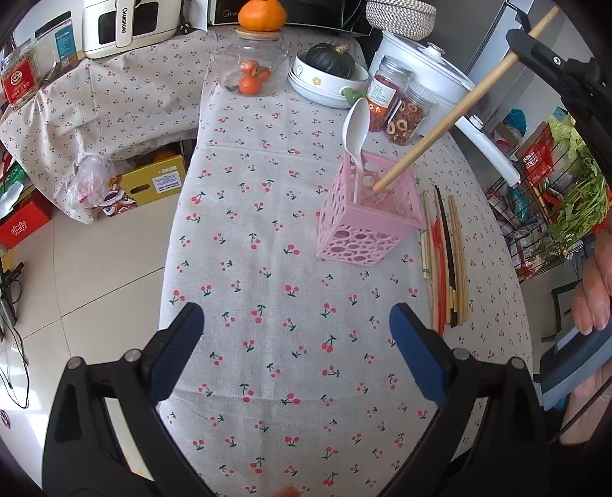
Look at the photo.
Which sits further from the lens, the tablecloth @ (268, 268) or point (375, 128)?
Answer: point (375, 128)
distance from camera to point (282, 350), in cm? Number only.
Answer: 20.1
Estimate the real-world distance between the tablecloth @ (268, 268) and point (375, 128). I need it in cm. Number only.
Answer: 33.4
